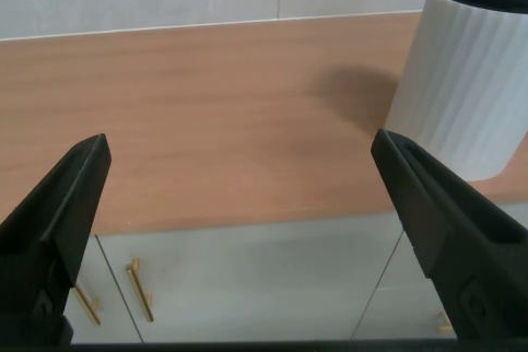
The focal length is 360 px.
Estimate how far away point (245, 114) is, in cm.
54.7
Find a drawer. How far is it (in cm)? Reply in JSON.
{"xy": [265, 282], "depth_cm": 51.3}
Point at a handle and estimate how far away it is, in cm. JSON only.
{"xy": [133, 266], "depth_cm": 44.1}
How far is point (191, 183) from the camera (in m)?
0.44
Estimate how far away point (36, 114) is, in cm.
57.3
